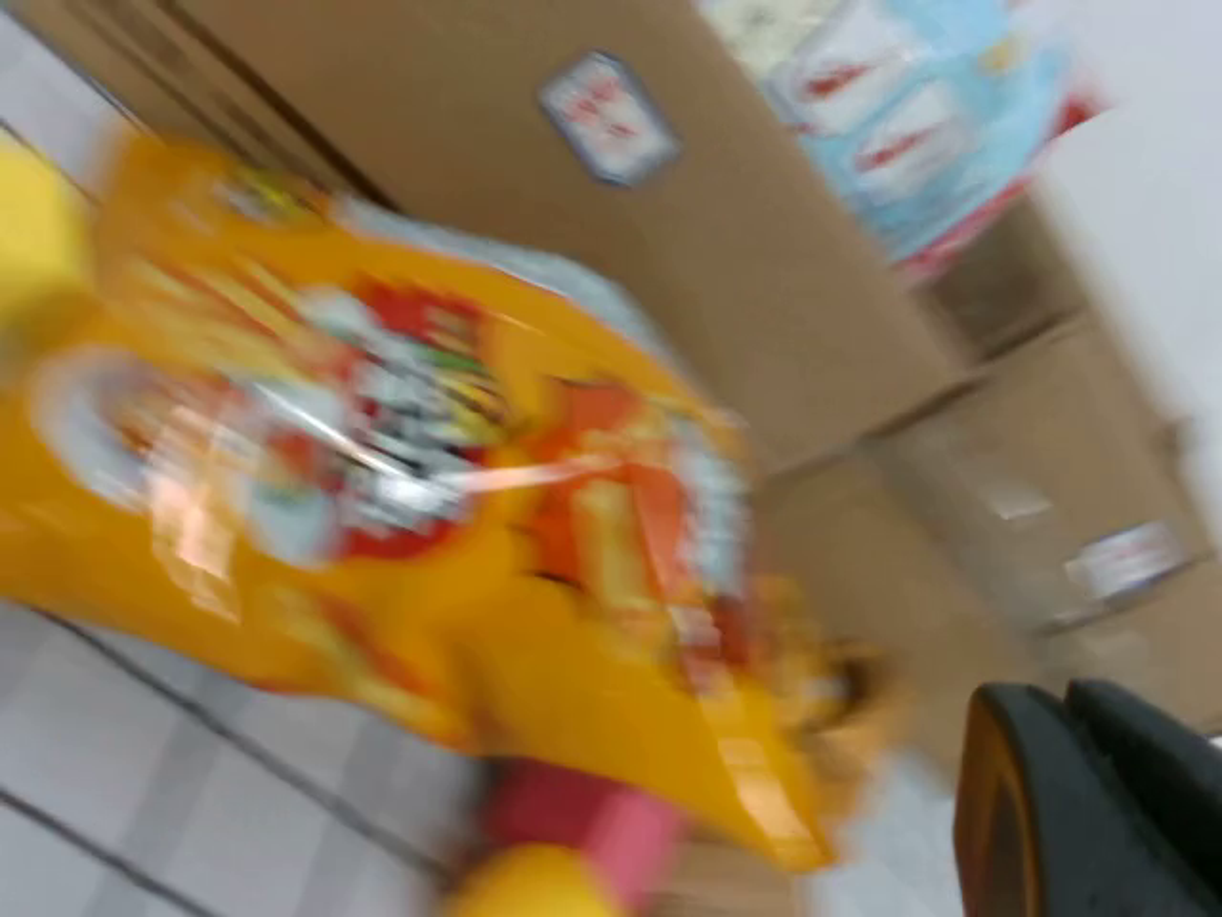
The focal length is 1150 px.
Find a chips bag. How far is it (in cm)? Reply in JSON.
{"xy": [333, 459], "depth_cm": 26.0}
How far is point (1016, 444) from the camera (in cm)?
47.8
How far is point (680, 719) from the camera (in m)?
0.29
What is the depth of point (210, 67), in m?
0.35
